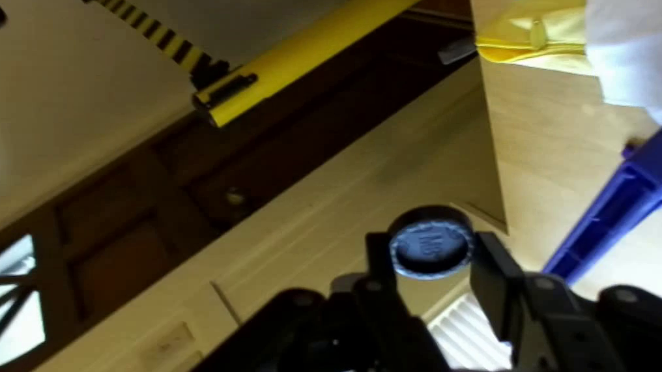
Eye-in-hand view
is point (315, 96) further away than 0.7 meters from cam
Yes.
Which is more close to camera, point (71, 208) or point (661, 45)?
Point (661, 45).
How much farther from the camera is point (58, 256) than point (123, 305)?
0.32 meters.
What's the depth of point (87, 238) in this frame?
1.44 meters.
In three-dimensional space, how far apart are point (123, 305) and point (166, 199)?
0.42 meters.
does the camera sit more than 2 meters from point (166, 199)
No.
